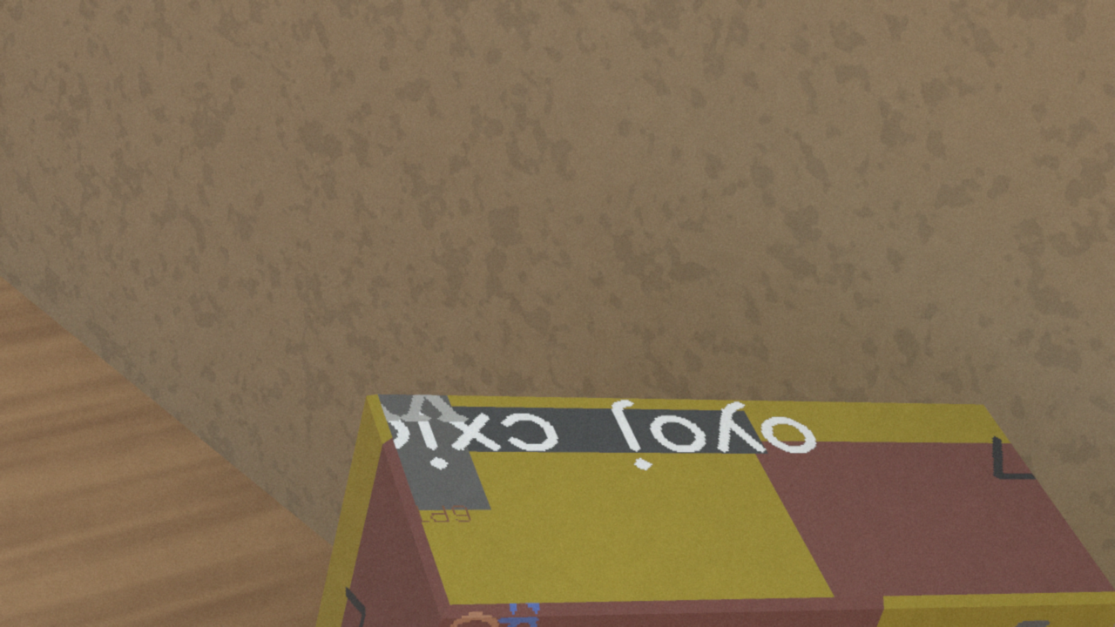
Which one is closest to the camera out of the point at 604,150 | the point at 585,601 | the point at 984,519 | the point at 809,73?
the point at 585,601

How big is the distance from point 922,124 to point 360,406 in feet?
0.356

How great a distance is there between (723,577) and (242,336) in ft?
0.494

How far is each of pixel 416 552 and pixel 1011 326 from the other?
82 mm

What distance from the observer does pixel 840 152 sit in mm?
241

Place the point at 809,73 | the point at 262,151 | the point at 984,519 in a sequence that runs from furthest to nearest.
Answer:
the point at 262,151 → the point at 809,73 → the point at 984,519

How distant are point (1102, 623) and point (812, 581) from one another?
31mm

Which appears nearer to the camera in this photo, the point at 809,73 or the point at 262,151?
the point at 809,73

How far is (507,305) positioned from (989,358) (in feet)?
0.239

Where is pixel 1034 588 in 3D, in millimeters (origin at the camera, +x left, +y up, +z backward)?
(-44, -25, -196)

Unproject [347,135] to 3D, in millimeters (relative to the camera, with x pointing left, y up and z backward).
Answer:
(29, 25, -294)

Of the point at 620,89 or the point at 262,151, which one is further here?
the point at 262,151

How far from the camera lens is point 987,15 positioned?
22.3 centimetres

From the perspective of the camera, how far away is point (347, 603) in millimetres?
203

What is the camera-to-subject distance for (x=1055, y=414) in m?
0.232

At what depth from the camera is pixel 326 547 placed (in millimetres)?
322

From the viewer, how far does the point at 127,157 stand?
329 millimetres

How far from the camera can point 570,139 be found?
267 millimetres

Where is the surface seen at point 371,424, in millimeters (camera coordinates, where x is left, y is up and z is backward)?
(17, -10, -197)

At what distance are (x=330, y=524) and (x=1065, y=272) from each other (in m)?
0.135

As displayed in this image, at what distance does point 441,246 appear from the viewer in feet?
0.945

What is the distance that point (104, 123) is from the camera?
330 millimetres
